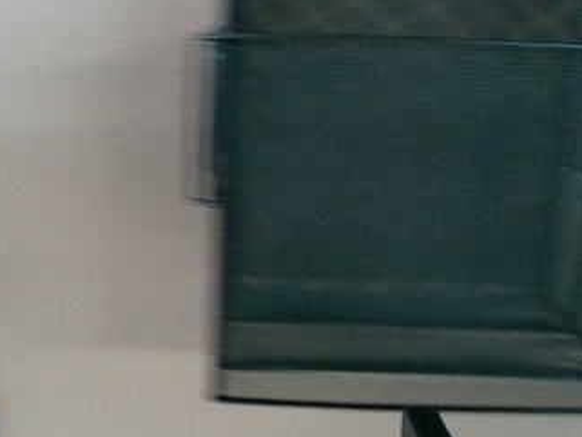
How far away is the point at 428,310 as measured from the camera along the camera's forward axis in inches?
20.67

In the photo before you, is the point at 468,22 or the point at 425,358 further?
the point at 468,22

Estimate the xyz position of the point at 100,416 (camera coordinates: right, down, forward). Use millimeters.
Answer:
(-152, 157, 562)

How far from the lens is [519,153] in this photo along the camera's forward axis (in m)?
0.50

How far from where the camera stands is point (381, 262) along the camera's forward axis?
523 millimetres

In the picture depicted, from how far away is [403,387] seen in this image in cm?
40.6

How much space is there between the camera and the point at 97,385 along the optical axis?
21.79 inches

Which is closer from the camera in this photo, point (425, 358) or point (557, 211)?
point (425, 358)

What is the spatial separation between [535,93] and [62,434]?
445 mm

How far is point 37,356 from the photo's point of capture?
1.783 ft

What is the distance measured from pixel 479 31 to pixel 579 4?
6.9cm

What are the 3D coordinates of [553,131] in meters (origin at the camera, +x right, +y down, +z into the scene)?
(0.182, -0.061, 0.494)

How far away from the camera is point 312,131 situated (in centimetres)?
49.0

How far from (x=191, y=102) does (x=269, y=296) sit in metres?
0.15

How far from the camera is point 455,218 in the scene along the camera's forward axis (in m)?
0.52

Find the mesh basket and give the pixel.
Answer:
(443, 95)

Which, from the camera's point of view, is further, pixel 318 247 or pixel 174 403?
pixel 174 403

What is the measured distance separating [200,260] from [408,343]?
165mm
